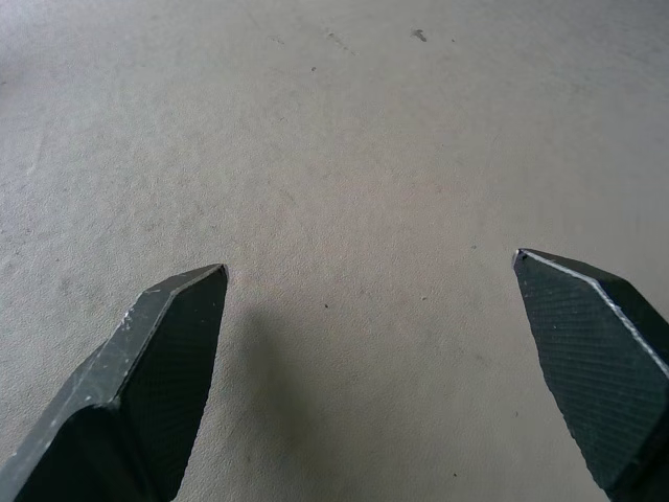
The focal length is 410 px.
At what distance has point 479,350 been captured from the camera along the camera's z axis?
10.6cm

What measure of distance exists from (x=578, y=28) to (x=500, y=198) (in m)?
0.127

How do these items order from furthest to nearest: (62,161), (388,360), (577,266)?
1. (62,161)
2. (388,360)
3. (577,266)

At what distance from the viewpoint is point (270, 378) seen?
97mm

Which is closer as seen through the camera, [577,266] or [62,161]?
[577,266]

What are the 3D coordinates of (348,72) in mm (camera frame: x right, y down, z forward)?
(6, -71, 163)

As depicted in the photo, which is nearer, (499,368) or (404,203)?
(499,368)

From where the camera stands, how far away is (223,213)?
0.399 ft

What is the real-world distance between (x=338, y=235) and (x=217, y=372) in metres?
0.050

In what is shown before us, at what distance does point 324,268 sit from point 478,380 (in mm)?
49

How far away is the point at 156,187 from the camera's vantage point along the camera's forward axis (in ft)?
0.409

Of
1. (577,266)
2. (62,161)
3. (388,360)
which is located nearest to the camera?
(577,266)

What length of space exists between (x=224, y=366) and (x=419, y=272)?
0.058 meters

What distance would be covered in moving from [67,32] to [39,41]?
11mm

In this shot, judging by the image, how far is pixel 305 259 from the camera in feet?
0.381

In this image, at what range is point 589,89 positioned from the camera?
0.561 feet

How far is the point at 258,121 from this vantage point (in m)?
0.144

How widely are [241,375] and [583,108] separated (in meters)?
0.164

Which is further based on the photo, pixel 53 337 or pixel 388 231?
pixel 388 231

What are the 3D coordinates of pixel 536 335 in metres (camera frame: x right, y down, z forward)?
(0.045, 0.019, 0.092)

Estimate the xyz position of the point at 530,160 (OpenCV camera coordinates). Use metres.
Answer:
(0.069, -0.032, 0.145)

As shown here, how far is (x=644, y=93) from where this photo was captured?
0.172m

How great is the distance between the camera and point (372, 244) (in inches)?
4.75
